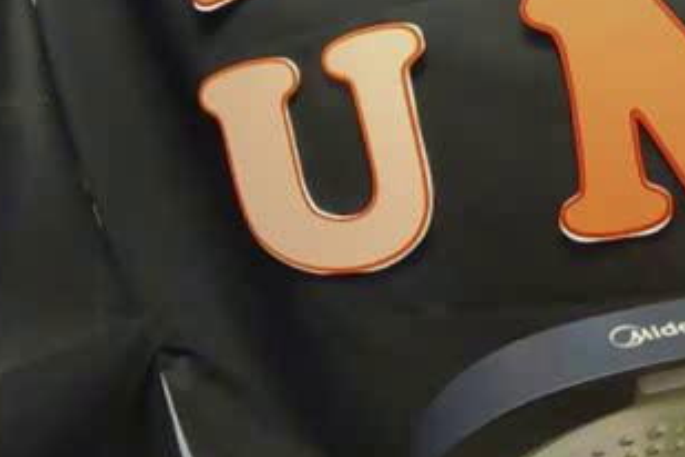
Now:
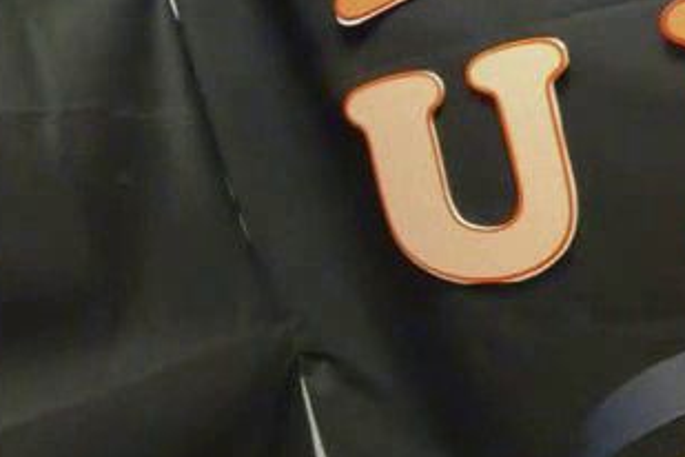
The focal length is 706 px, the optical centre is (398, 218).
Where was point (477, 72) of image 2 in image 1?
[333, 57]
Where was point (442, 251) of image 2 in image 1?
[297, 241]
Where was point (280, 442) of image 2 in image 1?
[143, 439]
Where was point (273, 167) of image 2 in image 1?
[126, 157]
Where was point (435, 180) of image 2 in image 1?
[290, 168]
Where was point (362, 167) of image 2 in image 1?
[216, 155]
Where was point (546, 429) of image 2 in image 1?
[390, 419]
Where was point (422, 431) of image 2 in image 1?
[285, 425]
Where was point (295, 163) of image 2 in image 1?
[150, 151]
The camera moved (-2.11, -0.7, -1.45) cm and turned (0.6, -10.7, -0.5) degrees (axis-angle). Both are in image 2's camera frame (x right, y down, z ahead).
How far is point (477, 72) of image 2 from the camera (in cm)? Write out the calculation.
Match in image 1: (333, 57)
Lens distortion: too large to triangulate
Depth ≈ 86.2 cm
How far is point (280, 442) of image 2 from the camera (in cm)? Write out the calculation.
Match in image 1: (143, 439)
Lens distortion: too large to triangulate
Depth ≈ 106.6 cm
